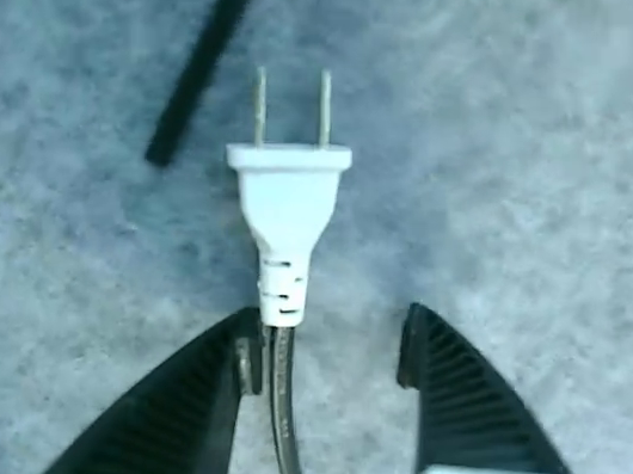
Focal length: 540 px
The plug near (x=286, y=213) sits 10.2 centimeters from the camera.
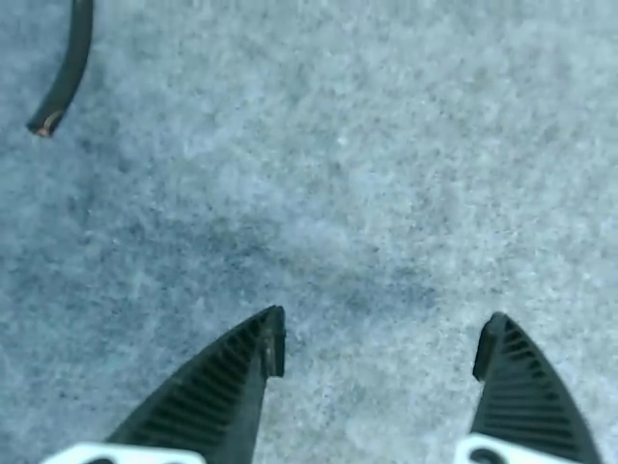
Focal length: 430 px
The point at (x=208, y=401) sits 8.8 centimeters from the camera.
